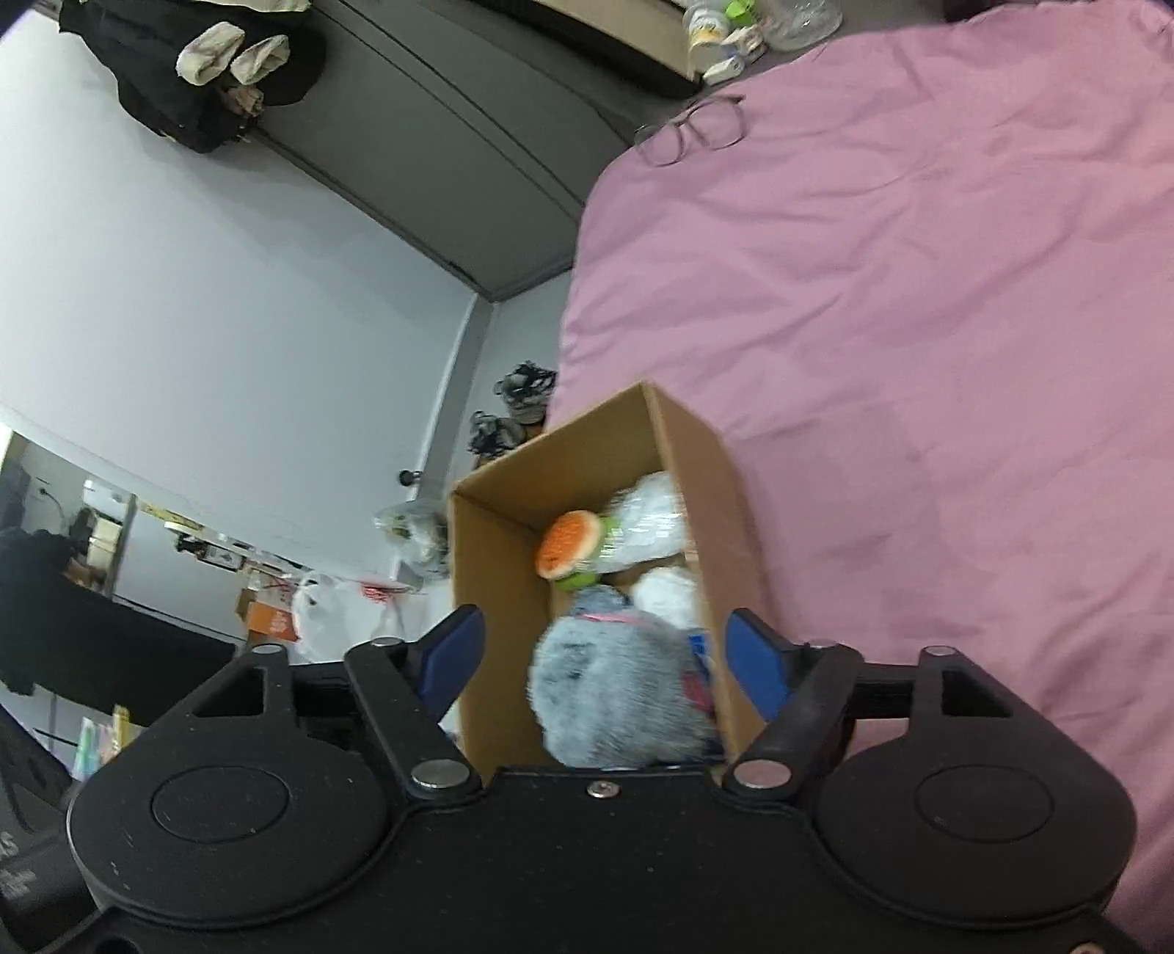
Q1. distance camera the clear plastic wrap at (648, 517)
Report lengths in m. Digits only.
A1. 0.314

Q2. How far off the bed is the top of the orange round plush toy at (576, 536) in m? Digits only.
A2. 0.049

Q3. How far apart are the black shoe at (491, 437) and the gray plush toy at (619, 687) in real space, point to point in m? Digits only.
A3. 0.976

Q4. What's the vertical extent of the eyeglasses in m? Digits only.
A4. 0.031

